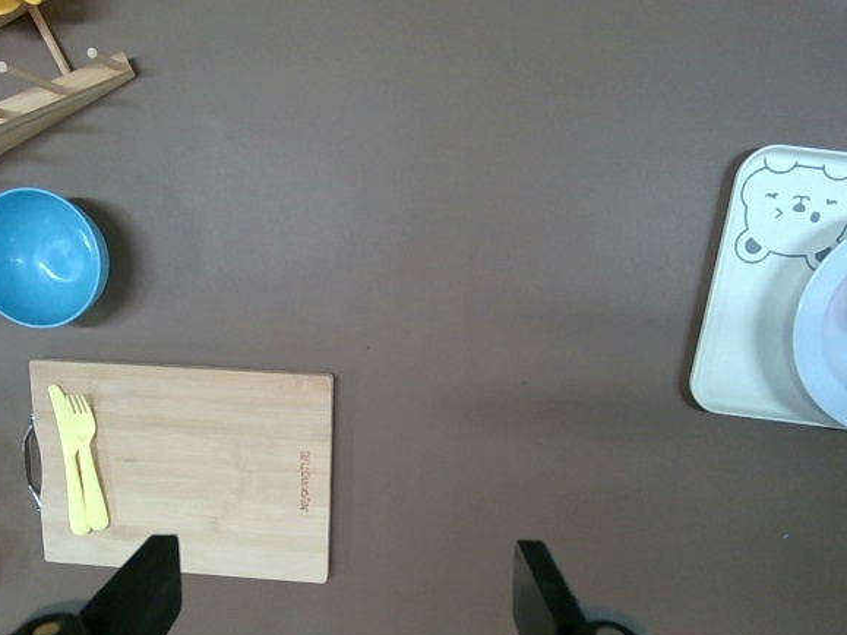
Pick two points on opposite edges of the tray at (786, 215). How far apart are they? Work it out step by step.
True span ≈ 27.3 cm
Edge pixels: (767, 418), (769, 146)
Span in the image = sqrt((769 - 767)^2 + (418 - 146)^2) = 272 px
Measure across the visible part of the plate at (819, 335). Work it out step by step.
True span ≈ 14.4 cm
Edge pixels: (819, 265), (819, 406)
Span in the image = 406 - 265 = 141 px
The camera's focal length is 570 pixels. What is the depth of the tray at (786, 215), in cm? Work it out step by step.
Depth = focal length * true span / span in the image = 570 * 27.3 / 272 = 57.2 cm
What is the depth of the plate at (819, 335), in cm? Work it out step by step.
Depth = focal length * true span / span in the image = 570 * 14.4 / 141 = 58.2 cm
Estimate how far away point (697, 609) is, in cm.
63.3
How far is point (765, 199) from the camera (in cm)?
55.3
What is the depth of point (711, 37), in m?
0.53
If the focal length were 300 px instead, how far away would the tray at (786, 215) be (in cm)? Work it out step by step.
Depth = focal length * true span / span in the image = 300 * 27.3 / 272 = 30.1 cm
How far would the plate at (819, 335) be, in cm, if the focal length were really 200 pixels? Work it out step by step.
Depth = focal length * true span / span in the image = 200 * 14.4 / 141 = 20.4 cm
